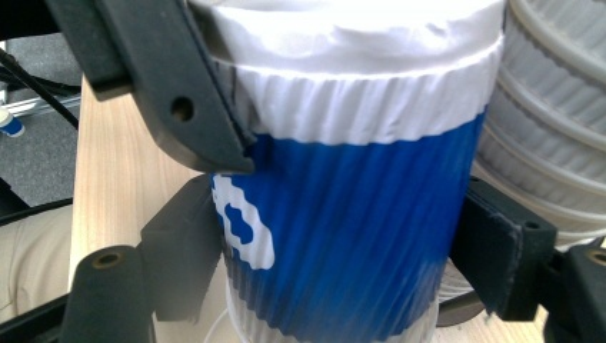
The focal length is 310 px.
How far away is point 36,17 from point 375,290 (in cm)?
158.8

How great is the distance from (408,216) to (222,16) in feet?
0.15

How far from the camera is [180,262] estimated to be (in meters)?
0.07

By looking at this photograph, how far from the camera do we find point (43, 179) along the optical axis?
104.1 centimetres

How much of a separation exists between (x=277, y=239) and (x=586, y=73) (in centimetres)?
7.8

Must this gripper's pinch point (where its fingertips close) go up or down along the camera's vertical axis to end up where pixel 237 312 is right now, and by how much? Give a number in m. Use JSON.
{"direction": "down", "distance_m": 0.030}

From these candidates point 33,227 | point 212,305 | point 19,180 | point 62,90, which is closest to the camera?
point 212,305

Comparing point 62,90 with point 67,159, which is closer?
point 67,159

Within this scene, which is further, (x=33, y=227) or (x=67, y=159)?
(x=67, y=159)

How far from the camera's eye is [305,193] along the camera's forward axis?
0.178 feet

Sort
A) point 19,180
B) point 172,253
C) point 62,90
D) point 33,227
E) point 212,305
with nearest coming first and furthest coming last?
point 172,253 < point 212,305 < point 33,227 < point 19,180 < point 62,90

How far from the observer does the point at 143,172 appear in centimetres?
30.3

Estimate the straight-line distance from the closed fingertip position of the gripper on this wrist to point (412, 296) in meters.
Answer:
0.05

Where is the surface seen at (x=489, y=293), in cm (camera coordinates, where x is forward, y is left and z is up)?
(7.4, -4.5, -3.0)

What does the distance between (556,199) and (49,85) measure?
60.17 inches

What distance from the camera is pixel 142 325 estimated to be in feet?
0.15

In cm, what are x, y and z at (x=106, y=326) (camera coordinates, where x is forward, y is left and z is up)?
(4.6, 2.9, -2.3)

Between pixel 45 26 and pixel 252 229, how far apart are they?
5.193 ft

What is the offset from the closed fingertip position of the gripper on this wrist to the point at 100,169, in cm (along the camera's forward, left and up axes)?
(19.4, 20.9, 0.8)

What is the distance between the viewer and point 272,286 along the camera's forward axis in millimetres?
67

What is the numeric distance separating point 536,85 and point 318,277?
0.07m

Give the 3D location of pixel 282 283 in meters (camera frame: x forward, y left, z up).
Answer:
(0.065, 0.004, -0.024)

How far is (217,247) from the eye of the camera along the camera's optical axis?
0.270 ft

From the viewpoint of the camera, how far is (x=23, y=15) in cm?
112.5

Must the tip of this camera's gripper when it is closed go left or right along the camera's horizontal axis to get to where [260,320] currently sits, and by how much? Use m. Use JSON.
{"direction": "left", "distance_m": 0.019}

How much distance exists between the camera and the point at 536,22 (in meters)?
0.08

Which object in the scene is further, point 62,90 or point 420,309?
point 62,90
